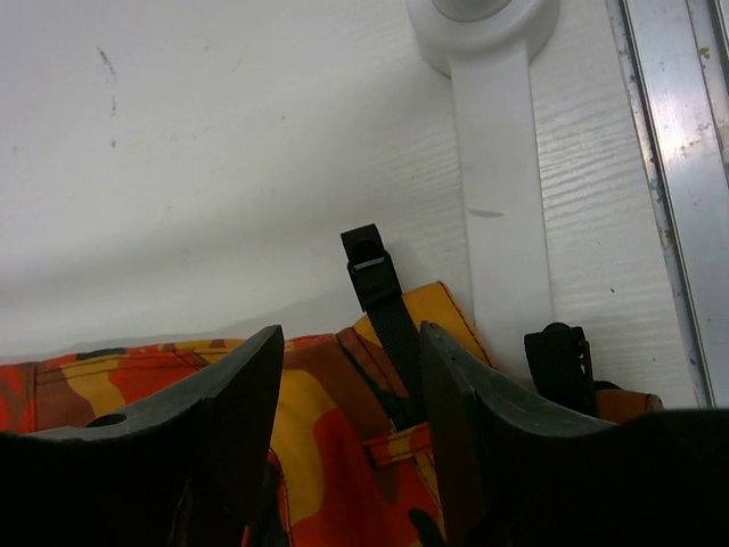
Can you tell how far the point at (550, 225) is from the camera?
Roughly 18.0 centimeters
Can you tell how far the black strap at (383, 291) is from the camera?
Roughly 17.0 centimeters
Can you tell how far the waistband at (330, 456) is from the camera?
Roughly 17.6 centimeters
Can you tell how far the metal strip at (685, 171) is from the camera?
Roughly 17.6 centimeters
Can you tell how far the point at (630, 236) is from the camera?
Roughly 17.1 centimeters
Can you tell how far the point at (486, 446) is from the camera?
Roughly 6.6 centimeters
